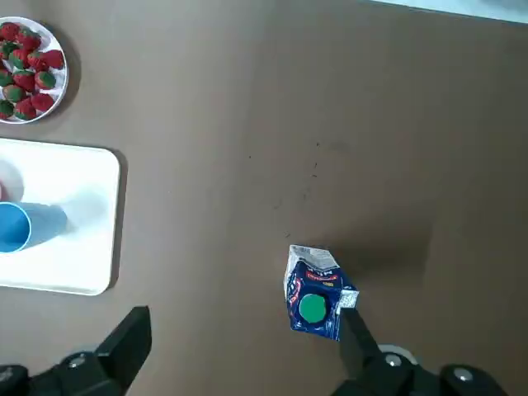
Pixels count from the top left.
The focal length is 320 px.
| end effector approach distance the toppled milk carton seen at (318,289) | 22.4 centimetres |
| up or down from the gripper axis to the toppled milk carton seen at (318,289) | down |
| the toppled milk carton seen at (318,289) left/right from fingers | right by 7.2 centimetres |
